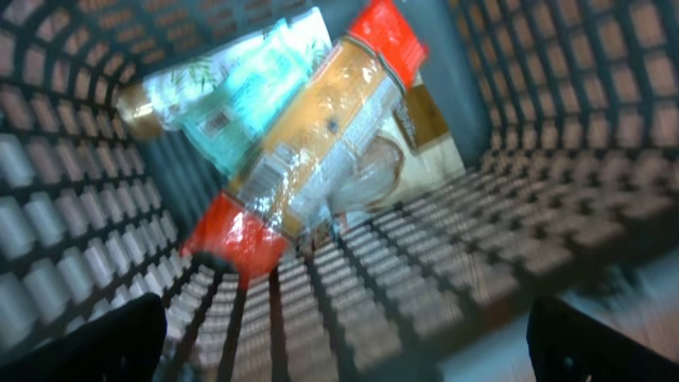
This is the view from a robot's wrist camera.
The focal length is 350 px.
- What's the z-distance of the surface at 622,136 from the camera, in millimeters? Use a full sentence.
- The camera sees the surface at 622,136 at a depth of 255 millimeters.
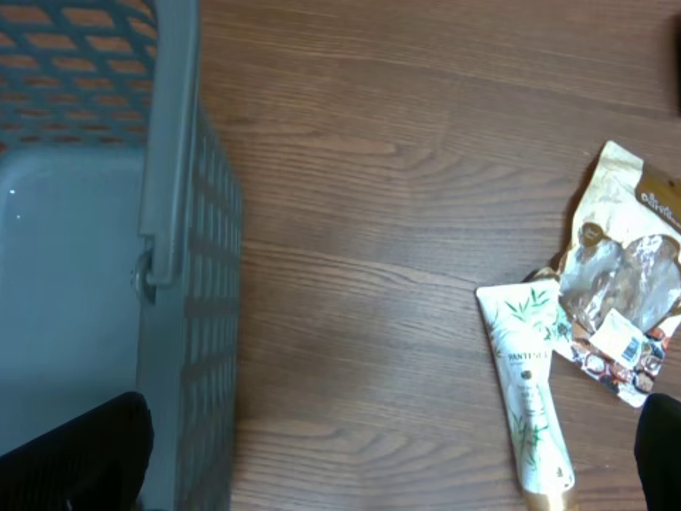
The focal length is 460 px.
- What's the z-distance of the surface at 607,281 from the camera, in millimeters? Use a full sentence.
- The camera sees the surface at 607,281 at a depth of 416 millimeters.
